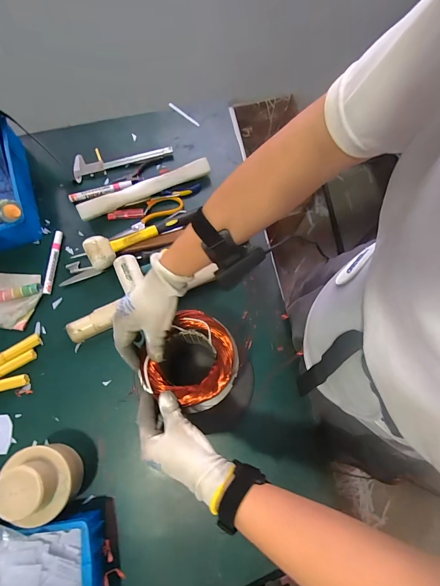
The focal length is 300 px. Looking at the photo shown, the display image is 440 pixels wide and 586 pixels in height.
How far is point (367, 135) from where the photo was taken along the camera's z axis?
0.853 feet

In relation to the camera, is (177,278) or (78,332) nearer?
(177,278)

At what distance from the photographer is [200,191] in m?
0.716

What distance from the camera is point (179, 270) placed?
363 mm

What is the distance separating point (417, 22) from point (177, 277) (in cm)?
28.6

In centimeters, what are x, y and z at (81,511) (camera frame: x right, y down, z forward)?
(-24.5, 38.8, 49.6)

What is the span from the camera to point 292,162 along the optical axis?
29.5cm

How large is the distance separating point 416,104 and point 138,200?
1.836 ft

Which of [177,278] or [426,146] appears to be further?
[177,278]

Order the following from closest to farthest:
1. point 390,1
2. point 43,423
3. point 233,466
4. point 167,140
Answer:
1. point 233,466
2. point 43,423
3. point 167,140
4. point 390,1

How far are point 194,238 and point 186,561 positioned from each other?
1.783 feet

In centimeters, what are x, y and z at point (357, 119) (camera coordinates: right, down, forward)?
(10.9, -13.6, 25.7)

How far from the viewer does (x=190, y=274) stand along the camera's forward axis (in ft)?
1.215

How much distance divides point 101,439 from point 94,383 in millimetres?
105

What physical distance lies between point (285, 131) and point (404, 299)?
189 millimetres

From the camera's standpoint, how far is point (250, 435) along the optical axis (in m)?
0.544

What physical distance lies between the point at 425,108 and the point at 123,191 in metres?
0.578

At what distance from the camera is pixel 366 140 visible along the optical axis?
26.3cm

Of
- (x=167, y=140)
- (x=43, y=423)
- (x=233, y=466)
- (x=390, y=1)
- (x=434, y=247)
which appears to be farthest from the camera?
(x=390, y=1)

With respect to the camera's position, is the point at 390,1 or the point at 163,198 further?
the point at 390,1

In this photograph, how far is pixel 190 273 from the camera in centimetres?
36.9

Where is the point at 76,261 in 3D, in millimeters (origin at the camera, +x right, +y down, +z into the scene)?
(-309, -63, 650)

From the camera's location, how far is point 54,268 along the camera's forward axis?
643 mm
